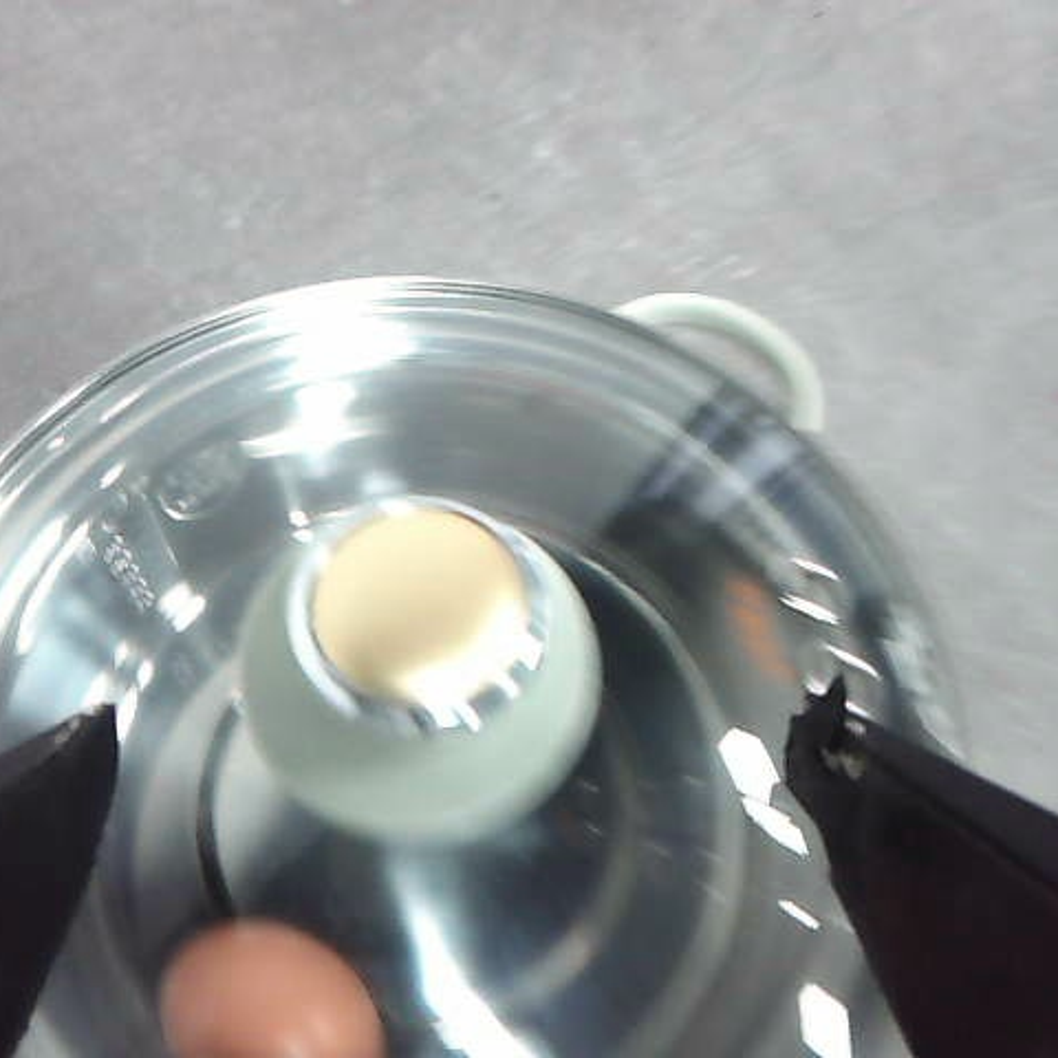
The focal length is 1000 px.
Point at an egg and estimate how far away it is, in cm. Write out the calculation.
Location: (270, 999)
Edge pixels: (162, 988), (364, 988)
Size in the image = 364 - 162 = 202 px
True size ≈ 5.1 cm
Depth = focal length × true size / size in the image = 1000 × 5.1 / 202 = 25.2 cm
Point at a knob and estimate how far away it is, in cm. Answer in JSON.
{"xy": [417, 686], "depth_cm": 17.9}
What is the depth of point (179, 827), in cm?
29.9
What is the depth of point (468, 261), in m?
0.47
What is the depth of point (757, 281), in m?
0.47
